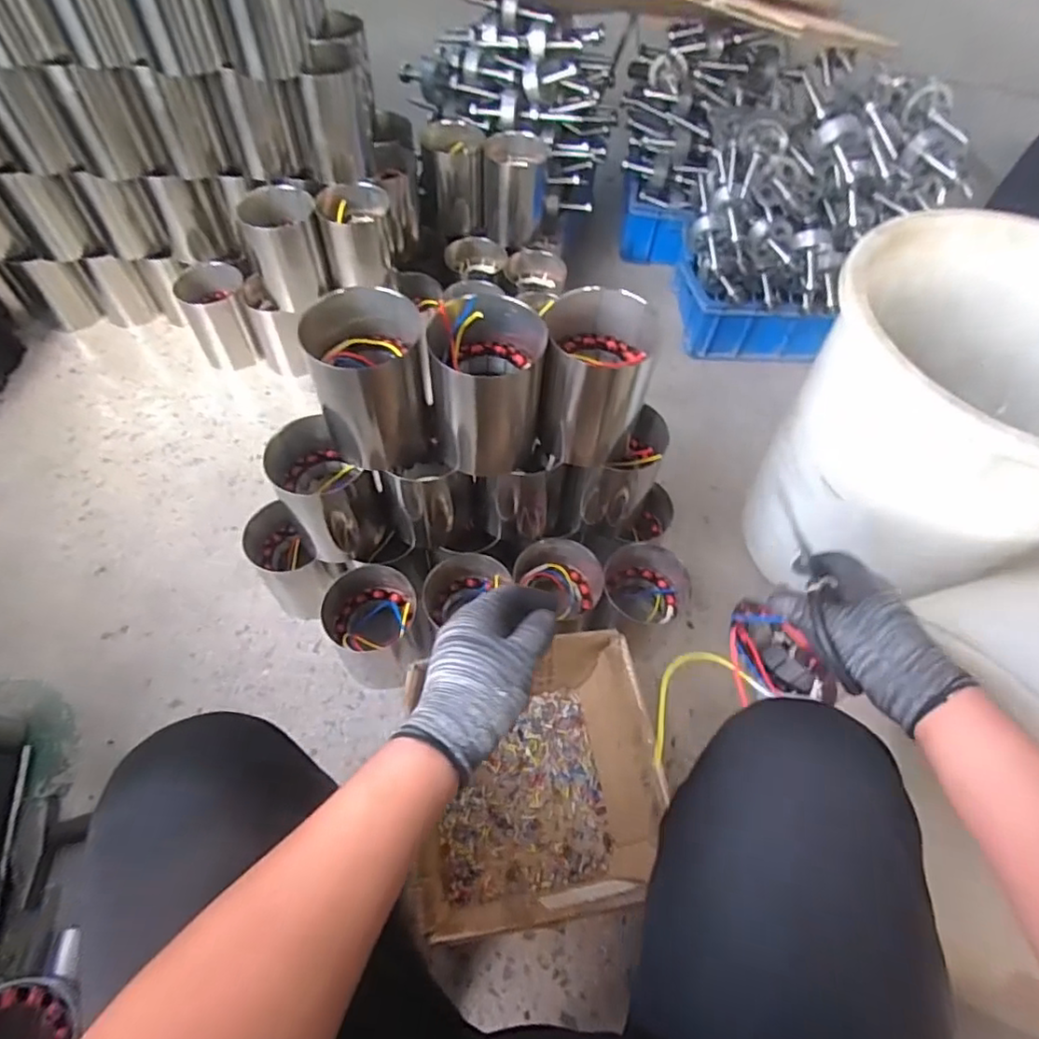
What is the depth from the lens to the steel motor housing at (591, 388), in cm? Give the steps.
Edge pixels: (602, 286), (595, 467)
Real size across the line of sight ≈ 21.0 cm
Size in pixels = √((602 − 595)² + (467 − 286)²) = 181 px
Focal length ≈ 610 px
Depth = focal length × real size / size in pixels = 610 × 21.0 / 181 = 70.8 cm
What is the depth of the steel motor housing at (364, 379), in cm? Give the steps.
Edge pixels: (366, 287), (366, 470)
Real size across the line of sight ≈ 20.8 cm
Size in pixels = 470 − 287 = 183 px
Depth = focal length × real size / size in pixels = 610 × 20.8 / 183 = 69.3 cm
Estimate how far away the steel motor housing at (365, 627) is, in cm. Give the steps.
Edge pixels: (373, 564), (373, 690)
Real size across the line of sight ≈ 18.0 cm
Size in pixels = 690 − 564 = 126 px
Depth = focal length × real size / size in pixels = 610 × 18.0 / 126 = 87.1 cm
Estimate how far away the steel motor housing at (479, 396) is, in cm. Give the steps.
Edge pixels: (486, 293), (486, 477)
Real size across the line of sight ≈ 20.8 cm
Size in pixels = 477 − 293 = 184 px
Depth = focal length × real size / size in pixels = 610 × 20.8 / 184 = 69.0 cm
